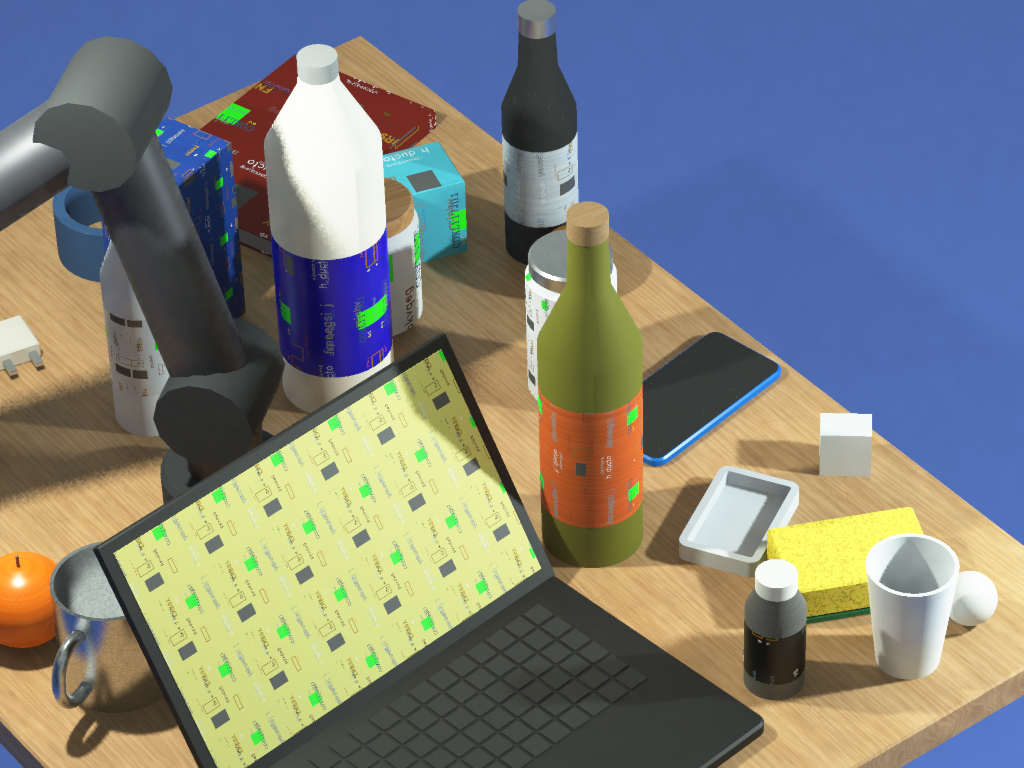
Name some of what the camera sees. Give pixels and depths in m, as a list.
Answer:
- cup [910, 602]: 2.838 m

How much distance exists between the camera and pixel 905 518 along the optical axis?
9.774 feet

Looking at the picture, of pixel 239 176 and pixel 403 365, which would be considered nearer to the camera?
pixel 403 365

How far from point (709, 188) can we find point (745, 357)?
1703 millimetres

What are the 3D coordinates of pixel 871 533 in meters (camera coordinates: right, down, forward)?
(0.264, 0.110, 2.967)

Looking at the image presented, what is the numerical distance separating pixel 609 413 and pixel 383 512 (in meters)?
0.177

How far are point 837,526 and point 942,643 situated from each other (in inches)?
5.28

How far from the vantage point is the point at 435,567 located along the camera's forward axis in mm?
2916

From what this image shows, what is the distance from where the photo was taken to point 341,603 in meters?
2.869

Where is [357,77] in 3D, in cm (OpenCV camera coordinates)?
(-13.3, -26.4, 348.4)

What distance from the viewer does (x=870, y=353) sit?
4.611 m

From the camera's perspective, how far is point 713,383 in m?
3.145

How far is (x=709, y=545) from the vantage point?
3009 millimetres

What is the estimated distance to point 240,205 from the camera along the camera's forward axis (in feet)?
10.889

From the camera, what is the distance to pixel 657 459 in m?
3.078

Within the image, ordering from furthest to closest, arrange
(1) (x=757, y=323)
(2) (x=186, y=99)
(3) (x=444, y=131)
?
(2) (x=186, y=99)
(1) (x=757, y=323)
(3) (x=444, y=131)

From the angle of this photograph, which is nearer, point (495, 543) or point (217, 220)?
point (495, 543)

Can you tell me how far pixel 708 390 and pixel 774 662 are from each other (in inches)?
13.32
